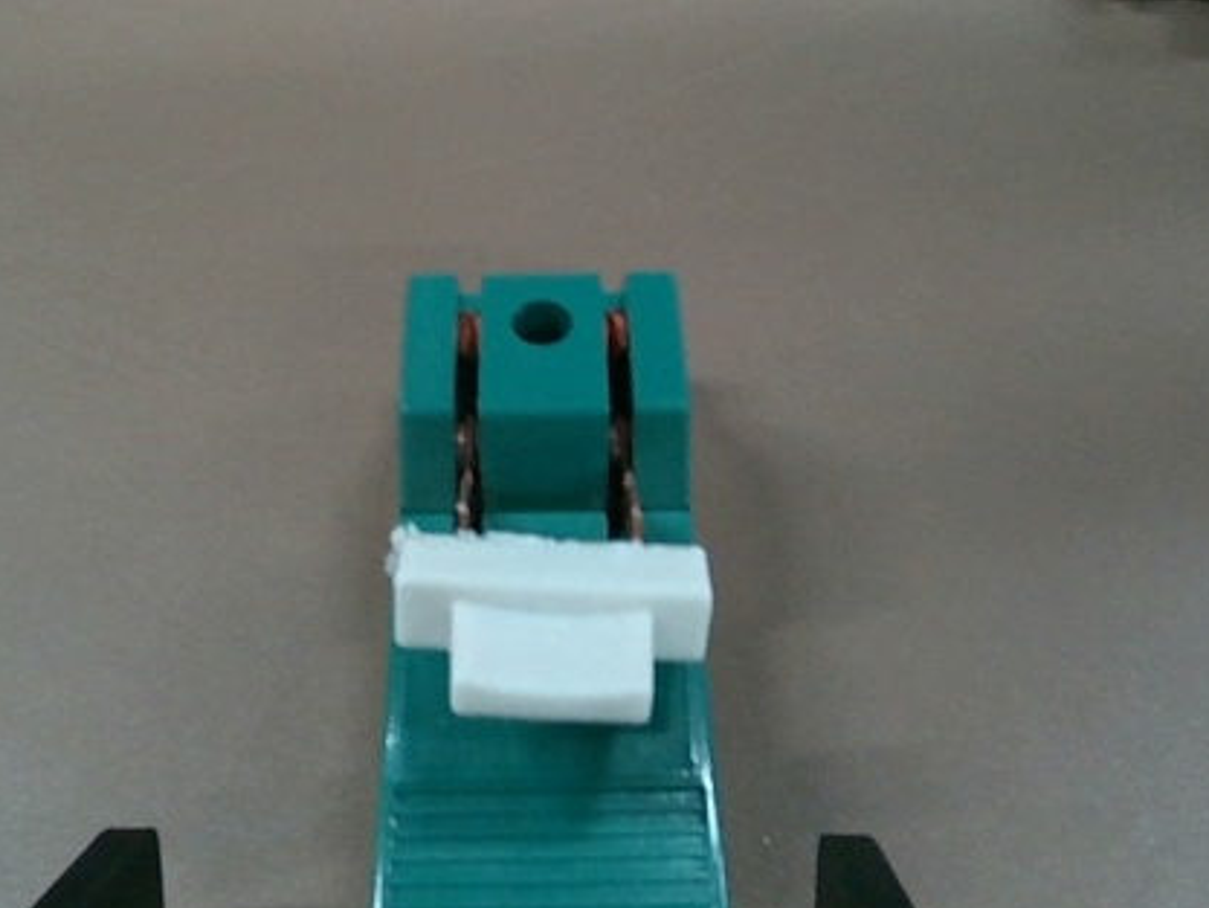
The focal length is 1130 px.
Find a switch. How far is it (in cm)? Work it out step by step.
Location: (552, 865)
Edges: (389, 686), (708, 686)
Apparent size = 708 - 389 = 319 px
Actual size: about 4.2 cm
Distance = focal length * actual size / apparent size = 1130 * 4.2 / 319 = 14.9 cm
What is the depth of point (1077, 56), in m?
0.28
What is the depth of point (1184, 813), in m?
0.17
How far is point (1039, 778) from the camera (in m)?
0.17
